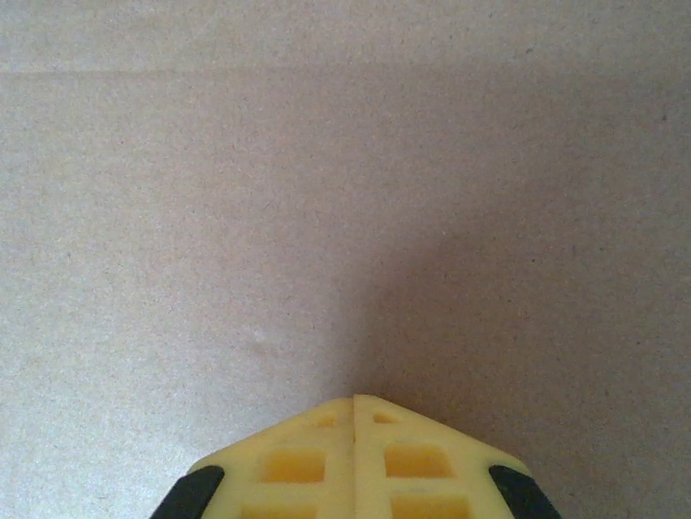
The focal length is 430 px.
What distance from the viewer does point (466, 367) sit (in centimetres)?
8.9

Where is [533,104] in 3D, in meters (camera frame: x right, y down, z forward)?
(0.038, -0.032, 0.085)

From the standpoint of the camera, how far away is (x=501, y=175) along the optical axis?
87 millimetres

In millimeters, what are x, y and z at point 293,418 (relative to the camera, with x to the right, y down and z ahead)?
(-10, 29, 80)

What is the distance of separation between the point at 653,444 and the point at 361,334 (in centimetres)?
6.0

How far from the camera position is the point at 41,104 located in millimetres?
117

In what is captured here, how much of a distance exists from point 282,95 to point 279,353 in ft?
0.196

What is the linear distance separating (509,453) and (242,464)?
0.054 m

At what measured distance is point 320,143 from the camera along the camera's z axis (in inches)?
3.80

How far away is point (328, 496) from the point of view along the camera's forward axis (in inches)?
2.24

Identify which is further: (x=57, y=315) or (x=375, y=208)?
(x=57, y=315)

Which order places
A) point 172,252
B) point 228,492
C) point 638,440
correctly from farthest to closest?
point 172,252
point 638,440
point 228,492

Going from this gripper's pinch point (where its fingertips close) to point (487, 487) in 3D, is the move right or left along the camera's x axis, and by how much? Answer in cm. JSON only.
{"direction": "right", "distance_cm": 1.7}

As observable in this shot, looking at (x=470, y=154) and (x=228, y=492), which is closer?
(x=228, y=492)

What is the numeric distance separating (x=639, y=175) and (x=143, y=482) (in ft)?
0.438

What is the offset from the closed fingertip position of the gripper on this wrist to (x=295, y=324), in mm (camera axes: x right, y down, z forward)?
(-14, -20, 5)

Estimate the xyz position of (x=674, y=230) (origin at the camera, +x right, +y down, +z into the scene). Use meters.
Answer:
(0.061, -0.006, 0.079)

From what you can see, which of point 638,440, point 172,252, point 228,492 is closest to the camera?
point 228,492

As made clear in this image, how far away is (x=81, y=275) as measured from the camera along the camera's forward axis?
0.373 feet

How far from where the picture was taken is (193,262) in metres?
0.105

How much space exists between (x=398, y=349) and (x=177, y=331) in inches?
2.17

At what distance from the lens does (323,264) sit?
0.096 metres

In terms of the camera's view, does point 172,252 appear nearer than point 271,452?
No

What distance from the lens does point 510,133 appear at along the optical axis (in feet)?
0.282

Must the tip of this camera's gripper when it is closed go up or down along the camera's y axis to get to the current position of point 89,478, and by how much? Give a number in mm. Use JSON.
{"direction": "down", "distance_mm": 23}

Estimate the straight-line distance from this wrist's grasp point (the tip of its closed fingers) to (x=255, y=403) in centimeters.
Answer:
2.5
